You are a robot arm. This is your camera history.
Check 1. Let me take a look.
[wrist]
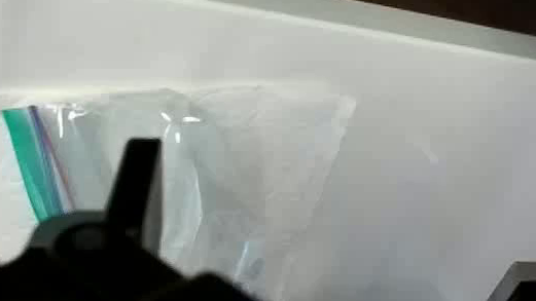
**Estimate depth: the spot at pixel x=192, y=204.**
39.0 cm

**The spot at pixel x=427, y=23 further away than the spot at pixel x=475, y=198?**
No

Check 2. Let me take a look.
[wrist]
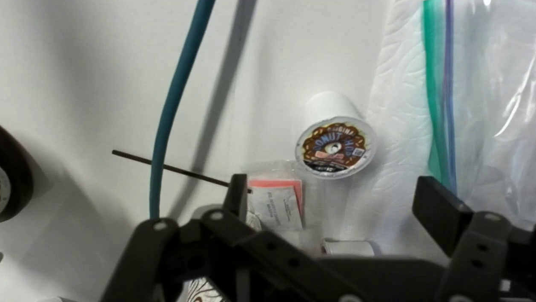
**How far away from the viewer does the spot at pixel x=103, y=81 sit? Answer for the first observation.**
33.0 cm

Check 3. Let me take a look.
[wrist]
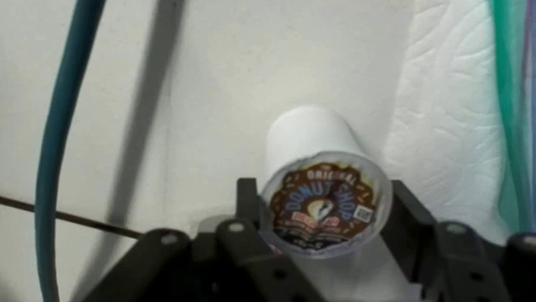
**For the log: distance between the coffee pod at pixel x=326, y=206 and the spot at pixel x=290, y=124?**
4.0 cm

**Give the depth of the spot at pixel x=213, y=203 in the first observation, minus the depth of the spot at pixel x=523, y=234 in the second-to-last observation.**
28.4 cm

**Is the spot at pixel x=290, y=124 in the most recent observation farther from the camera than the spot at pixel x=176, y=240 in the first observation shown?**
No

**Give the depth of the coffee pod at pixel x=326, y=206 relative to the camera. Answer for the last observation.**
15.5 cm

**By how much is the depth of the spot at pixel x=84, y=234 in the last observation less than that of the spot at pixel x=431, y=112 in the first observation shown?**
19.4 cm

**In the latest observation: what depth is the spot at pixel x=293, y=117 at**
18.3 cm

